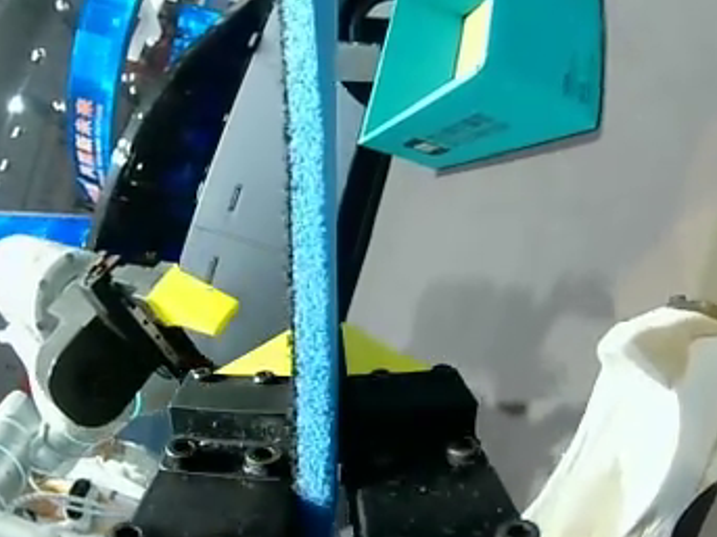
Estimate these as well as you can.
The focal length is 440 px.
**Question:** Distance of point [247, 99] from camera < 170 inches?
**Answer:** Yes.

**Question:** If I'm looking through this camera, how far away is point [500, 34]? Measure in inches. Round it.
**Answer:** 12 inches.

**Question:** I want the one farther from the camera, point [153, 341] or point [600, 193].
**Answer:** Point [600, 193].

